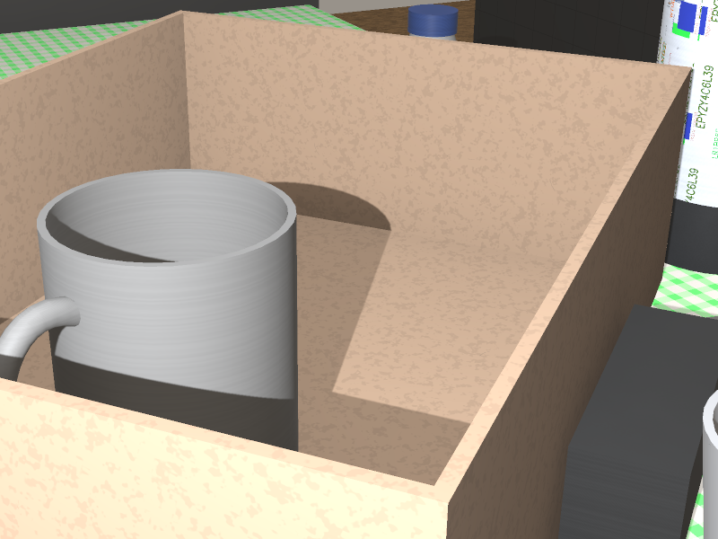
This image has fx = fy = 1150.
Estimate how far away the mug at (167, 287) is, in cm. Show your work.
Real size ≈ 9.2 cm
Opposite edges: (40, 256), (296, 320)
Size in pixels = √((296 - 40)² + (320 - 256)²) = 264 px
Distance = focal length · real size / size in pixels = 1150 · 9.2 / 264 = 40.1 cm
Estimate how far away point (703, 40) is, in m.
0.600
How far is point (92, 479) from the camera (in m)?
0.291
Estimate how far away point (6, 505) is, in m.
0.308
